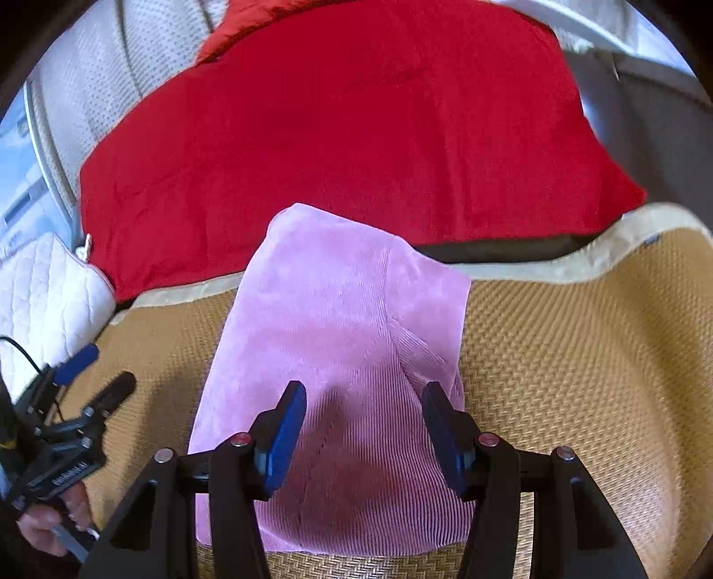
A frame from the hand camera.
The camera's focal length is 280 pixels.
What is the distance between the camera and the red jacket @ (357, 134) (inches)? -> 12.1
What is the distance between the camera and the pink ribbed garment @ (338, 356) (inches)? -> 5.2
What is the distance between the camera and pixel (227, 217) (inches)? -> 15.1
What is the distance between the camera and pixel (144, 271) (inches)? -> 17.3
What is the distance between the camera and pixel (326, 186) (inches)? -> 13.4
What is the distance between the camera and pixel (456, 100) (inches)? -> 10.3
